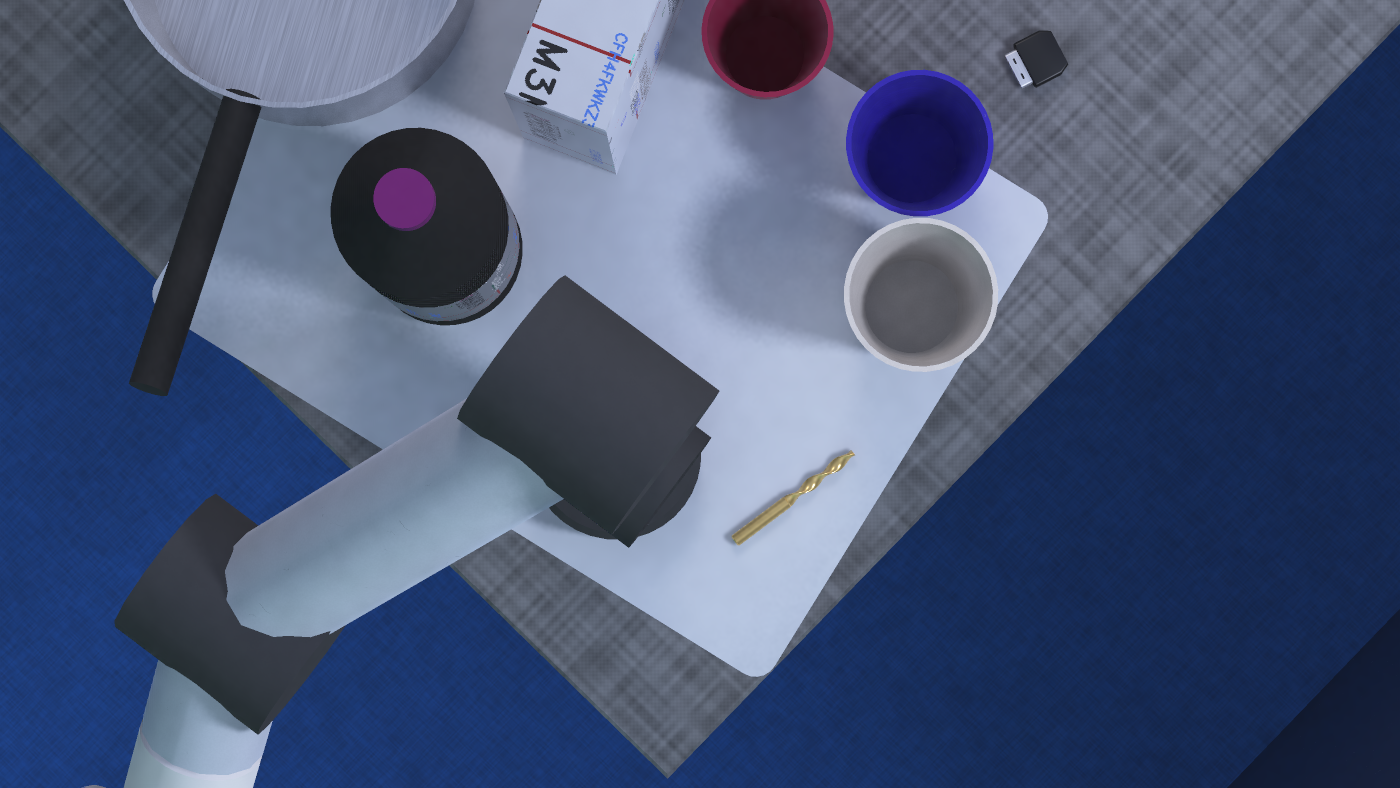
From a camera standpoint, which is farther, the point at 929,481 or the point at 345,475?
the point at 929,481

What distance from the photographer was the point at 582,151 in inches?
84.39

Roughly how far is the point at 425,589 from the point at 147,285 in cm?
31.1

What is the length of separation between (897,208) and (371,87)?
29.7cm

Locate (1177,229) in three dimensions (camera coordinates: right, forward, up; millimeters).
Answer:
(275, 2206, 95)

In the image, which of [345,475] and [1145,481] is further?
[1145,481]

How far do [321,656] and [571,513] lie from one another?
0.45 meters

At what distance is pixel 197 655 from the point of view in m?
1.68

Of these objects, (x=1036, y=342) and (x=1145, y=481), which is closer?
(x=1036, y=342)

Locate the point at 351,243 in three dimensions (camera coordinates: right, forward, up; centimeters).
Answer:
(-17.8, 195.8, 7.7)

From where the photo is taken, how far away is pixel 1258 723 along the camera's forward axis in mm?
2877

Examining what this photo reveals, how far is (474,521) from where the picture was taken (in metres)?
1.60

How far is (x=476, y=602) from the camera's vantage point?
2882 mm

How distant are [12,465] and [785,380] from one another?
35.10 inches

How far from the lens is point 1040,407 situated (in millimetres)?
2888

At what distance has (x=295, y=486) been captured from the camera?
2.89 meters

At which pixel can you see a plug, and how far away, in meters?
(1036, 59), 2.201 meters

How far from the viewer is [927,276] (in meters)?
2.20
